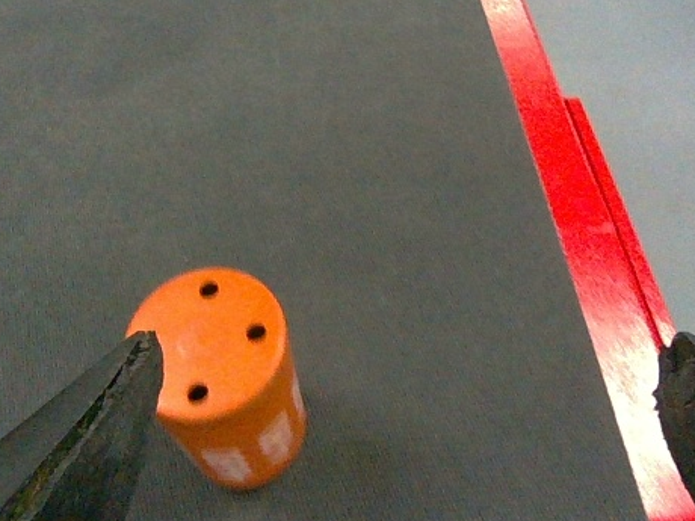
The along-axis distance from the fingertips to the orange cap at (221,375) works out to 40 mm.
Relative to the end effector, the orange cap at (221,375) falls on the left.
